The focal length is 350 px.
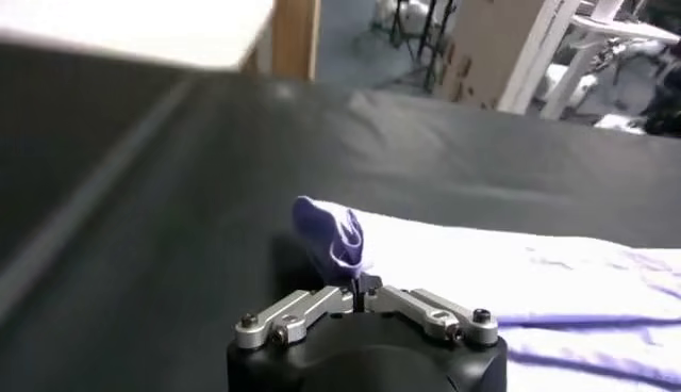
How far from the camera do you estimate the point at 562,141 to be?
1.603ft

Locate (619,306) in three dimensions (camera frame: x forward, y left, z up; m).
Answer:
(0.257, -0.207, -0.081)

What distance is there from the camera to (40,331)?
21.0cm

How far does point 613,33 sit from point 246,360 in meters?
1.468

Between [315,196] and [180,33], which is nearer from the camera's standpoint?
[315,196]

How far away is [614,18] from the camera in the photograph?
3.965 ft

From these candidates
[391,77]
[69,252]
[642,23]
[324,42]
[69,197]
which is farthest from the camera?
[324,42]

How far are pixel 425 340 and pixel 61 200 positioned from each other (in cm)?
30.5

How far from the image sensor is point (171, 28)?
0.624 metres

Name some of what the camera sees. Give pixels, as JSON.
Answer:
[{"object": "shirt", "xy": [332, 240]}]

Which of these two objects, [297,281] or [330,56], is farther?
[330,56]

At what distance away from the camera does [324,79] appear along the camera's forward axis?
96.22 inches

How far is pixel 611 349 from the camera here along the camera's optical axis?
0.802 ft

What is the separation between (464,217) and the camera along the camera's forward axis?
0.342 meters

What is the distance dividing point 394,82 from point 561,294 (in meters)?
2.443

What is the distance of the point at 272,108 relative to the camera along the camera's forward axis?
0.443 metres

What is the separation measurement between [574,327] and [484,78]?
4.313 feet

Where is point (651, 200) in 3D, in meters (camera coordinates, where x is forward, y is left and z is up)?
(0.413, -0.371, -0.004)
